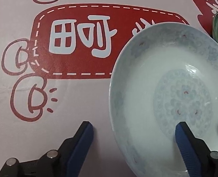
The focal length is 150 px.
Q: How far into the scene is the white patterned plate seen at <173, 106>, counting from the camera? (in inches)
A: 5.7
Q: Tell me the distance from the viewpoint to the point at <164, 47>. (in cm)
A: 14.8
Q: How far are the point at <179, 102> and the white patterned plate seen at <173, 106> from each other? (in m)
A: 0.009
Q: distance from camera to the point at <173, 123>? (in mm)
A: 142
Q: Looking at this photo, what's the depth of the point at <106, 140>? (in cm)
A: 12.9
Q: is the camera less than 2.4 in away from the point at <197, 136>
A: no
